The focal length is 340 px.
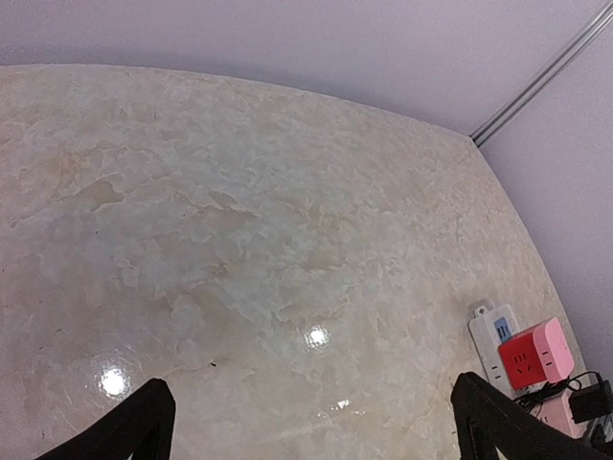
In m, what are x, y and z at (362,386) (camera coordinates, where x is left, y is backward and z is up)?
(-0.048, -0.271, -0.135)

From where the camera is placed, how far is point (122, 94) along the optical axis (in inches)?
12.12

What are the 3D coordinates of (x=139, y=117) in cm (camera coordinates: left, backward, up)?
(17.2, -30.4, 11.6)

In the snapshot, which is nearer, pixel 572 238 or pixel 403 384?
pixel 403 384

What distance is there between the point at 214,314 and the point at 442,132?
24.24 inches

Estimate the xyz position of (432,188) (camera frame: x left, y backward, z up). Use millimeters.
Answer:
(-196, -506, 67)

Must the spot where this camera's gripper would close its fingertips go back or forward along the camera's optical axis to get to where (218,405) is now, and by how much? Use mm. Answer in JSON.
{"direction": "forward", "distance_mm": 115}

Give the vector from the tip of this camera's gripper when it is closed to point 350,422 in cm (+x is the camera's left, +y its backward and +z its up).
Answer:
(-3.4, -15.3, -10.7)

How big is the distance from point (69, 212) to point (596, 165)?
35.39 inches

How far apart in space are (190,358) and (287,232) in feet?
0.493

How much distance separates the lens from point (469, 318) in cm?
39.0

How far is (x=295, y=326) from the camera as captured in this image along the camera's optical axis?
273mm

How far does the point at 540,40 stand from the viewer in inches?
20.39

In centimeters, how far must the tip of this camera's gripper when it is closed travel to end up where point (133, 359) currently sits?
16.2

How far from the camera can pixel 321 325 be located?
0.933ft

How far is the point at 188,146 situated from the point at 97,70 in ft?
0.516

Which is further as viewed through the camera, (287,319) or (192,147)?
(192,147)

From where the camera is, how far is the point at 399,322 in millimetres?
330

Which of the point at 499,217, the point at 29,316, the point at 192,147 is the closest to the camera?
the point at 29,316

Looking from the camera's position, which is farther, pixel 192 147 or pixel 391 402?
pixel 192 147

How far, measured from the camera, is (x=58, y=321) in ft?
0.599

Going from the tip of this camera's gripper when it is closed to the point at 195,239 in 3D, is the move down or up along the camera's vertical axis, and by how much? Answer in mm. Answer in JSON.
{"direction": "up", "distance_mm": 44}

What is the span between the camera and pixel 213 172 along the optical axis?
12.39 inches

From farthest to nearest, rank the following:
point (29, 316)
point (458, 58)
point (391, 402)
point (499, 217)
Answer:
point (499, 217), point (458, 58), point (391, 402), point (29, 316)

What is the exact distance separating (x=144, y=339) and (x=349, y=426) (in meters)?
0.174

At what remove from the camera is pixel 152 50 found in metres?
0.347

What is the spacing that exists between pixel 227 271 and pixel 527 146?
0.780 m
